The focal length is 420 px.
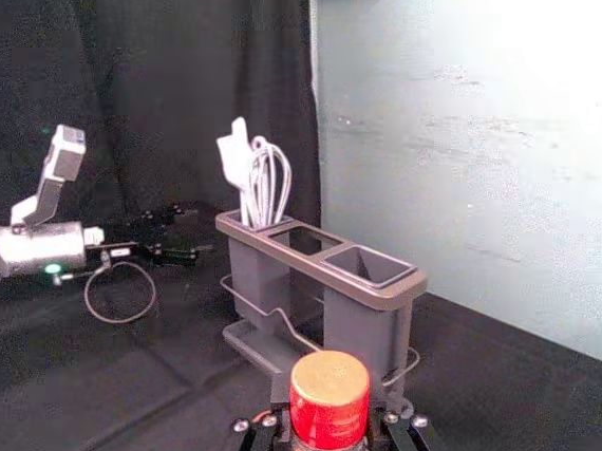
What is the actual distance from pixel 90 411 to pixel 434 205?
0.740 m

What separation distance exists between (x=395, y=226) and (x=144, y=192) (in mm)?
592

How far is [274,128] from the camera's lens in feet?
3.424

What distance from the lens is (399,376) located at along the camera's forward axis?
13.11 inches

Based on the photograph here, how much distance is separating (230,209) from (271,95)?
0.997ft

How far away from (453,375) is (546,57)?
1.796ft

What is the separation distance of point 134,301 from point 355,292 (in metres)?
0.397

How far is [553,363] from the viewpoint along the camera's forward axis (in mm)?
461

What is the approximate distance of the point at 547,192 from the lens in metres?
0.733

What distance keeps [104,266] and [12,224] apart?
0.104 meters

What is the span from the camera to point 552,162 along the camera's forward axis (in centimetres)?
71.5

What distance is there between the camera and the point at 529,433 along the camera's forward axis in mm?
376

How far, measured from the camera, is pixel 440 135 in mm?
846

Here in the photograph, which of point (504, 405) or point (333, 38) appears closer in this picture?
point (504, 405)

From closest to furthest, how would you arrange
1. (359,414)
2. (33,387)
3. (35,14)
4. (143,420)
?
(359,414) → (143,420) → (33,387) → (35,14)

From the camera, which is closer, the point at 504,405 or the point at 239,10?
the point at 504,405

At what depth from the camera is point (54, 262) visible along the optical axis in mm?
463

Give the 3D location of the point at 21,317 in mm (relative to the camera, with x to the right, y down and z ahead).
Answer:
(-377, 124, 551)

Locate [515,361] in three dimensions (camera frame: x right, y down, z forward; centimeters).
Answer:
(24.3, 15.5, 46.6)

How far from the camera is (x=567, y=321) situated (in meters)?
0.768

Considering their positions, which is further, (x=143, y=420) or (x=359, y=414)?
(x=143, y=420)

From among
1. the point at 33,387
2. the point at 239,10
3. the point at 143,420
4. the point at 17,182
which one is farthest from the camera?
the point at 239,10

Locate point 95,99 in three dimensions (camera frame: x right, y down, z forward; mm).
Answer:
(-410, -251, 826)
